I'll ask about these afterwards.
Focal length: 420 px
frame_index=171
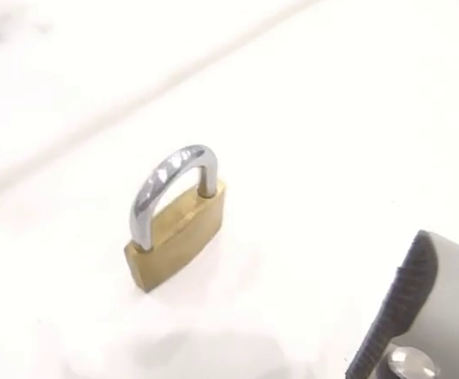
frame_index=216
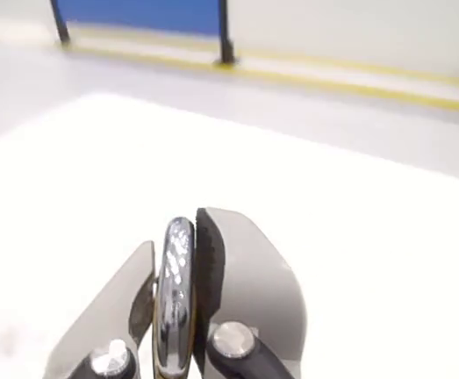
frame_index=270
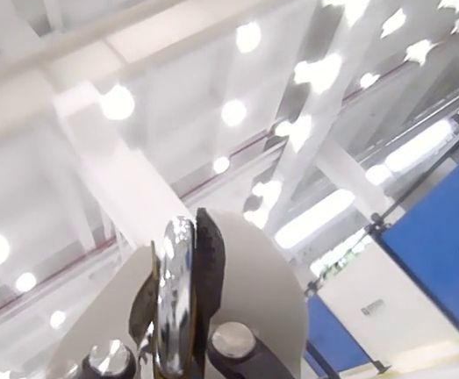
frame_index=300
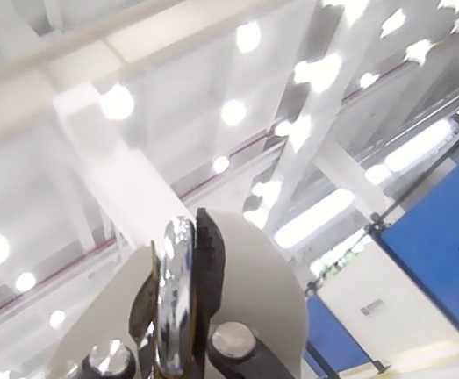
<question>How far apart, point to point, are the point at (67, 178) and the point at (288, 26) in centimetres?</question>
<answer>287.1 centimeters</answer>
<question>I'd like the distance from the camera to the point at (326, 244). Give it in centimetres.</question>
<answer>681.2 centimeters</answer>
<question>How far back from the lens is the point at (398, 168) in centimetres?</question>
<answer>691.2 centimeters</answer>
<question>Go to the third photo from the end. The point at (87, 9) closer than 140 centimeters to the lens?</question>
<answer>no</answer>
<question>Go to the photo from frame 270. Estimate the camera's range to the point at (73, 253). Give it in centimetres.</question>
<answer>536.7 centimeters</answer>
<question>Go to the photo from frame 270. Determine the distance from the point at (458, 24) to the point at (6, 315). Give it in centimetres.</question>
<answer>749.1 centimeters</answer>
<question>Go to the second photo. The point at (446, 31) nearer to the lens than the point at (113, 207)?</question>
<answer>no</answer>
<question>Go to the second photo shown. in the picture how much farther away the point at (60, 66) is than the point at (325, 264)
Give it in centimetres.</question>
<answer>246.9 centimeters</answer>
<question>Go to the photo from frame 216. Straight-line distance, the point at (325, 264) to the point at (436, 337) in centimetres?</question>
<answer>10.1 centimeters</answer>
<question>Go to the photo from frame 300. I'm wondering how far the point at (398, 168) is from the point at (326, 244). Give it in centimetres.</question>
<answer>161.3 centimeters</answer>
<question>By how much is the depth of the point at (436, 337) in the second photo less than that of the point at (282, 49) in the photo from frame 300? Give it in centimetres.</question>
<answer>475.7 centimeters</answer>
